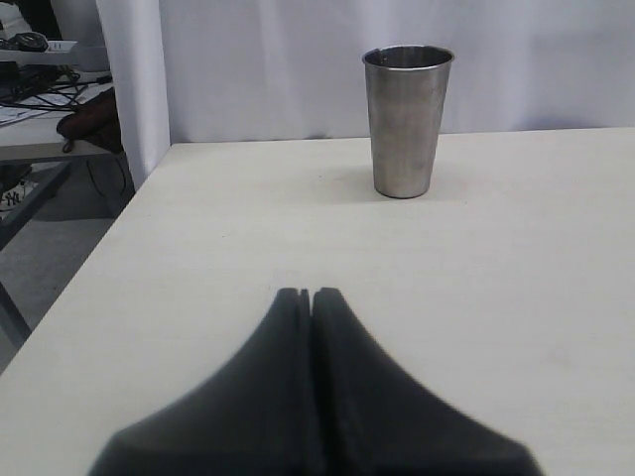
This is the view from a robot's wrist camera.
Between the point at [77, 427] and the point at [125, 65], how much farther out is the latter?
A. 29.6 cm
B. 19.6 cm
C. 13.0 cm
A
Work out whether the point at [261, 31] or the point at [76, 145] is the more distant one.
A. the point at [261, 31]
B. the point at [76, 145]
B
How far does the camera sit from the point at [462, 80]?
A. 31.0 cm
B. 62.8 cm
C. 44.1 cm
B
